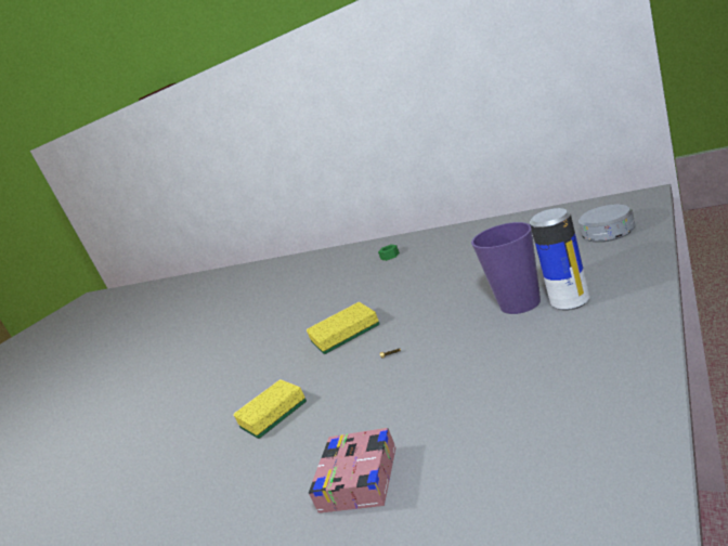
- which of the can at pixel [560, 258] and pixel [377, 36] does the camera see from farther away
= pixel [377, 36]
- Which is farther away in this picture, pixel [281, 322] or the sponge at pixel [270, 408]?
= pixel [281, 322]
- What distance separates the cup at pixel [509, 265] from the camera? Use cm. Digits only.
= 75.8
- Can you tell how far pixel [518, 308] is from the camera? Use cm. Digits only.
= 79.1
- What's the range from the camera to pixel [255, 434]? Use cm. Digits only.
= 73.5
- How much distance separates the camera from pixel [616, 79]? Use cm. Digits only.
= 107.6
